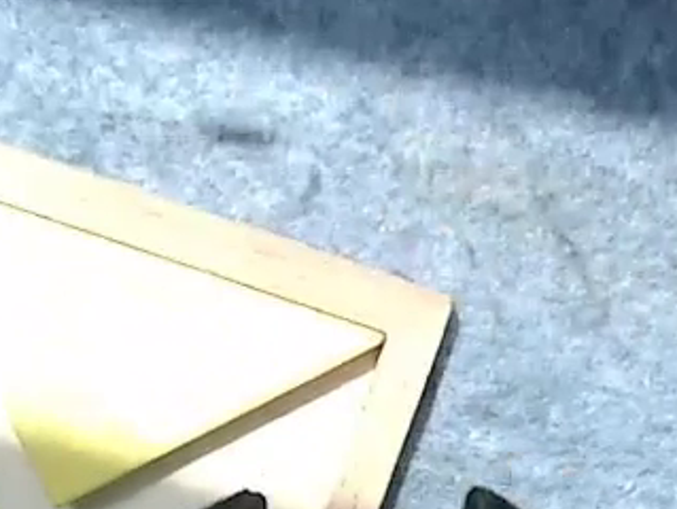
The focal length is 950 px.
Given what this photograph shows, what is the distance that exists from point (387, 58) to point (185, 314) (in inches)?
2.38

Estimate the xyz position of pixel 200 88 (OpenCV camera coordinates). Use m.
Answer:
(-0.026, -0.031, 0.181)

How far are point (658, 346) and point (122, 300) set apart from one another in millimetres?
102

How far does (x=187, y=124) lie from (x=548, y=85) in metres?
0.067

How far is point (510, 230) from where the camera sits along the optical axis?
0.180m

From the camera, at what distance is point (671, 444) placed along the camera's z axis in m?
0.181

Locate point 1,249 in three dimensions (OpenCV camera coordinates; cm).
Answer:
(-6.3, -0.1, 18.1)

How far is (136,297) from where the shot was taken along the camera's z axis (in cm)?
18.0

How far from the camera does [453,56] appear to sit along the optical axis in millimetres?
179

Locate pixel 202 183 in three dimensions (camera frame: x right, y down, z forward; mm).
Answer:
(-26, -13, 182)

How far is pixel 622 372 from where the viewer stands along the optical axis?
0.181m

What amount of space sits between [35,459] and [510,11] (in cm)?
12.1

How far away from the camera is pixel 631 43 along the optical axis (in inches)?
6.99

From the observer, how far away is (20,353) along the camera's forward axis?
18.2 cm

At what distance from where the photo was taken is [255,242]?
17.6 cm

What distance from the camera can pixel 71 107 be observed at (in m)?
0.183

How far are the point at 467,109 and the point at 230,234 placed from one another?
0.049 meters

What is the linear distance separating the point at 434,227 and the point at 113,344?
0.211ft
